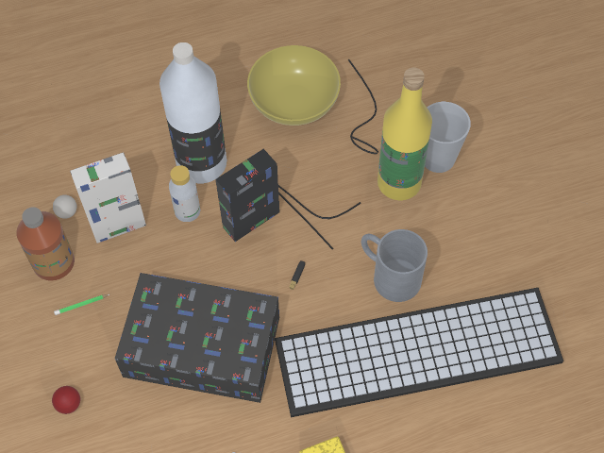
(1) Depth to the bottle @ <45, 244>, please. A rough figure will do.
Solution: 1.7 m
(2) Give me the range from the camera to the box @ <248, 194>. A rough figure will do.
Solution: 1.7 m
(3) For this image, determine the depth of the keyboard @ <416, 351>. A rough figure will do.
Solution: 1.7 m
(4) What's the distance to the spot at <361, 193> from the camera position? A rough figure will do.
Solution: 1.8 m
(5) What's the depth of the spot at <499, 356> in this frame? A rough figure will do.
Solution: 1.7 m
(6) Measured from the camera, is the spot at <181, 333> farther than the spot at <97, 23>?
Solution: No
